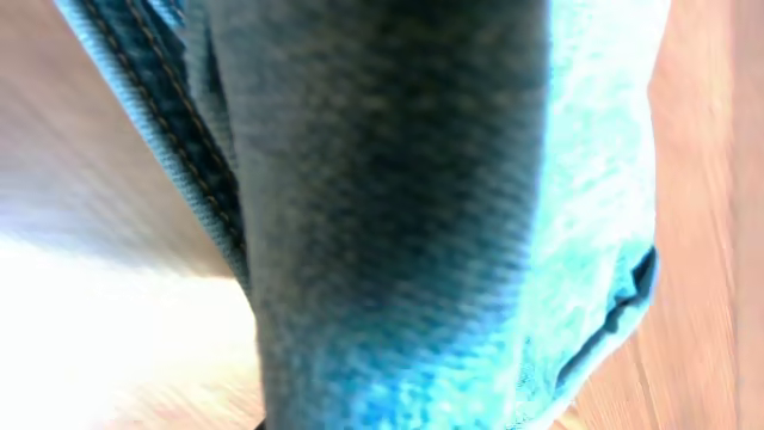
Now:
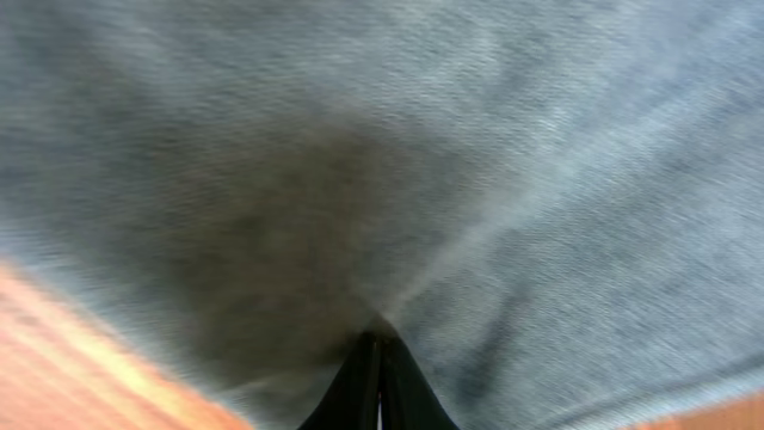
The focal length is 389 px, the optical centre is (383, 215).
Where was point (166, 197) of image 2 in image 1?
out of view
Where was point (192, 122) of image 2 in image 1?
out of view
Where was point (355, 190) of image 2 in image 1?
out of view
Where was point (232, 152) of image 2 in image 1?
out of view
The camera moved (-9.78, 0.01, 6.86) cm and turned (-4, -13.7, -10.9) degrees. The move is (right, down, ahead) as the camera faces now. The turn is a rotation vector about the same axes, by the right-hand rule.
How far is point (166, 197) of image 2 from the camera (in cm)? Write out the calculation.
In image 1: out of view, so can't triangulate
Estimated depth ≈ 8.6 cm
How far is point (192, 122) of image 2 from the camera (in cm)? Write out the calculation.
In image 1: out of view, so can't triangulate
Estimated depth ≈ 8.2 cm
